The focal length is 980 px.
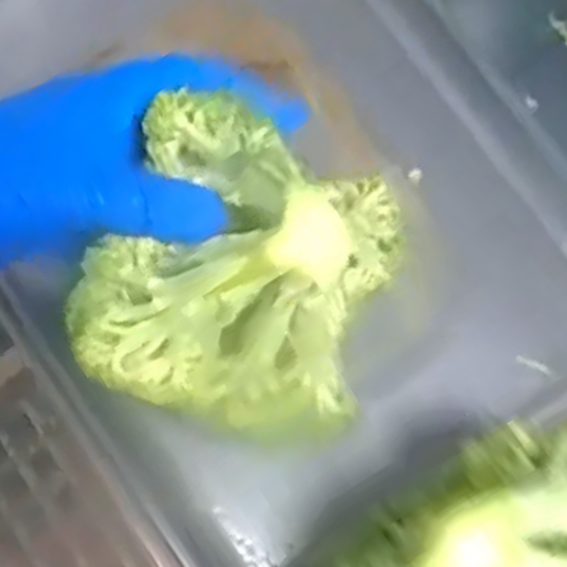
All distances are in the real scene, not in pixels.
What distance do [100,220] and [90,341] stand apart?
46 millimetres

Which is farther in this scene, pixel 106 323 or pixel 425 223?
pixel 425 223

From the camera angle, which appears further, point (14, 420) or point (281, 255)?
point (14, 420)

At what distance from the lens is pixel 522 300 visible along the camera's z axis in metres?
0.463

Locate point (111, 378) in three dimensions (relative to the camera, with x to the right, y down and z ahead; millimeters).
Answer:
(-63, 35, 353)

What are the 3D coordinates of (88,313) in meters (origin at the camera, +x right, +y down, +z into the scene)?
(-0.070, 0.011, 0.347)

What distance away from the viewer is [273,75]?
485 millimetres

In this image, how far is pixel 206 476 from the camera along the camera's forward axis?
1.371ft

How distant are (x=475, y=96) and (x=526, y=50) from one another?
0.170 metres

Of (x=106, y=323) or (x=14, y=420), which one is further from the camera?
(x=14, y=420)

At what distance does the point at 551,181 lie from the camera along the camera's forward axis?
0.503 meters

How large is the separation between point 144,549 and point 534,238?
8.92 inches

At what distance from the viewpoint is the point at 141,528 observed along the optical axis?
42.9cm

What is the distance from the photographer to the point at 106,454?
0.436 meters

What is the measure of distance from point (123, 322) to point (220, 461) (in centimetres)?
9.8

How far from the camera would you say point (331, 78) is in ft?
1.588

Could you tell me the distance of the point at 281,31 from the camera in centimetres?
48.1

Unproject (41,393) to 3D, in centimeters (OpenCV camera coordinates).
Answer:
(-11.2, 5.1, 44.4)

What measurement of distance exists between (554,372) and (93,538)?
8.58 inches

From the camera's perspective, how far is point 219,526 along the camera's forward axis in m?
0.413

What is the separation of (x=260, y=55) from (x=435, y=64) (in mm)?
82
